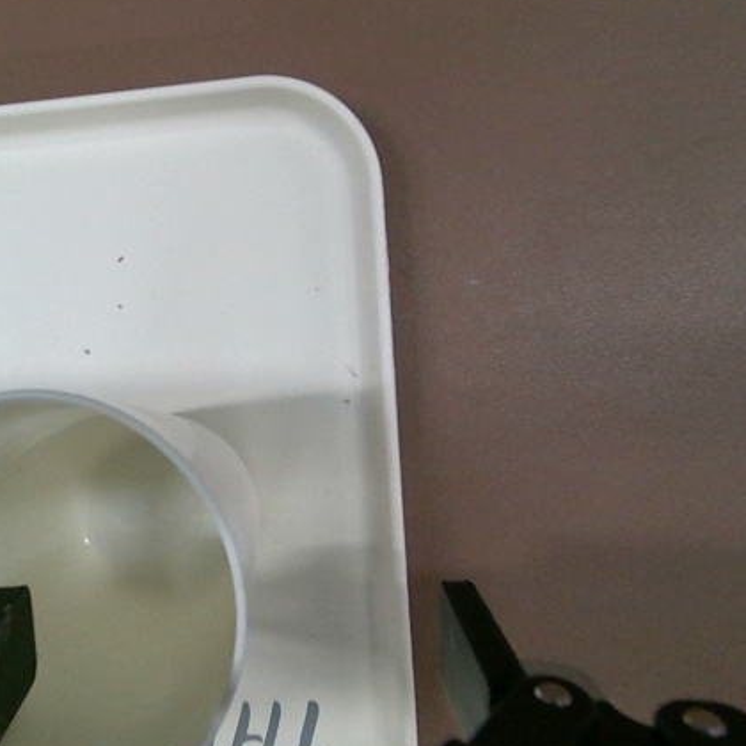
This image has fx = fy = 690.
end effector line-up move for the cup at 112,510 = 3.8 cm to the left, 0.8 cm up
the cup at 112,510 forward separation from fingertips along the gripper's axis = 3.6 cm
